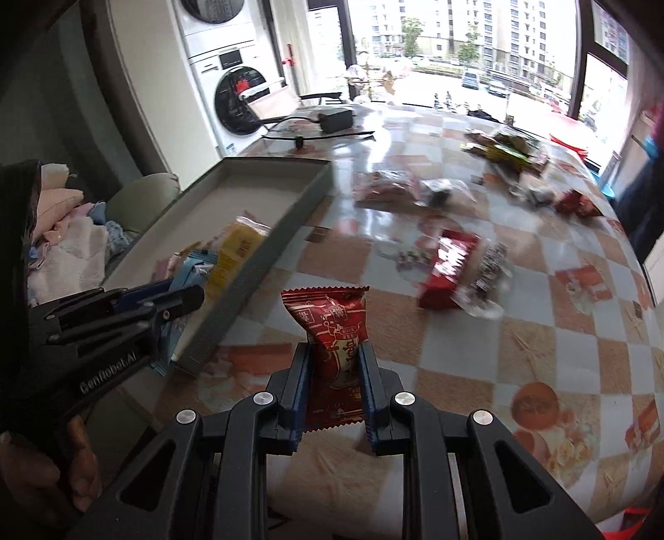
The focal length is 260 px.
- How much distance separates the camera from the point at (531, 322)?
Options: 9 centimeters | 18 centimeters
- 18 centimeters
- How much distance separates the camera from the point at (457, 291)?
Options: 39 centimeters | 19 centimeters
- 19 centimeters
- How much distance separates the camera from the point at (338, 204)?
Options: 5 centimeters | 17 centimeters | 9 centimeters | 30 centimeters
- 30 centimeters
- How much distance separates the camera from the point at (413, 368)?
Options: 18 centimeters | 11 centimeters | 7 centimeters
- 18 centimeters
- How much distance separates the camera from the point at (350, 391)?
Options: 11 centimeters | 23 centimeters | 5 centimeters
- 11 centimeters
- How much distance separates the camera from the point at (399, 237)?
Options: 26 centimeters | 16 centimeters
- 26 centimeters
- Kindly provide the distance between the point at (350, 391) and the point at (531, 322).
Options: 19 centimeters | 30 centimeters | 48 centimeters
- 19 centimeters
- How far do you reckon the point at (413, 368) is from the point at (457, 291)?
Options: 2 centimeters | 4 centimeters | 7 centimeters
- 7 centimeters
